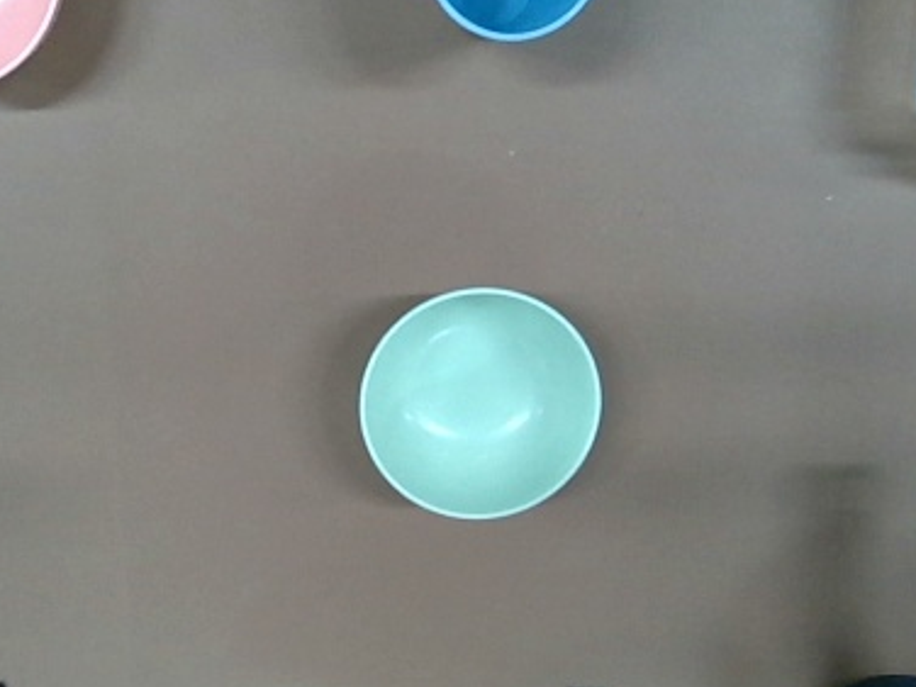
Estimate the distance between the camera and the green bowl. Answer in a sentence.
From the viewpoint of this photo, the green bowl is 0.57 m away.

the green bowl, width
Answer in a sentence.
The physical width of the green bowl comes out to 0.14 m.

